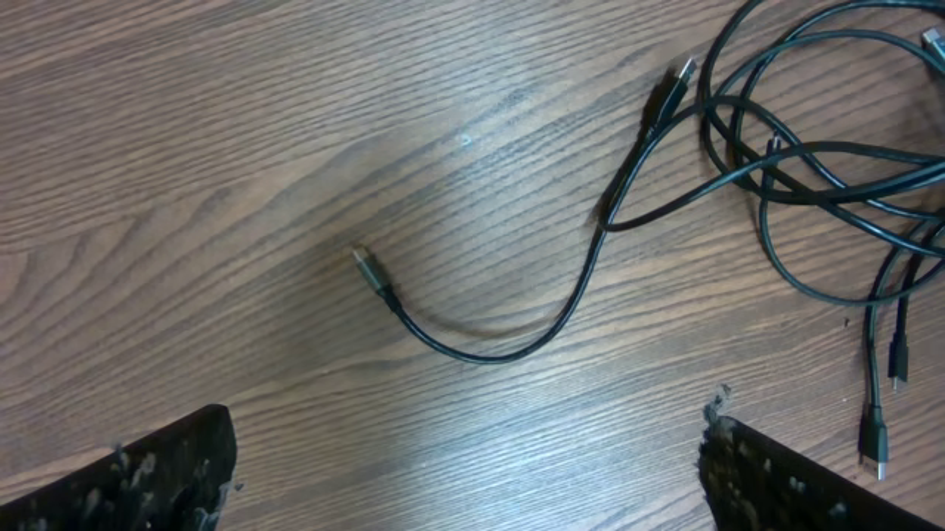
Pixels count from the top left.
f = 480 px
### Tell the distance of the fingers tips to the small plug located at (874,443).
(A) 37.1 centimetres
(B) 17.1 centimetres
(A) 37.1 centimetres

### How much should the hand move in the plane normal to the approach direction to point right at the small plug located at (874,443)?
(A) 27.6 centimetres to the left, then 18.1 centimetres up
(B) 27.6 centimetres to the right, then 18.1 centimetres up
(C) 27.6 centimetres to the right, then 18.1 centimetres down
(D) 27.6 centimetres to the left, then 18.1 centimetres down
(C) 27.6 centimetres to the right, then 18.1 centimetres down

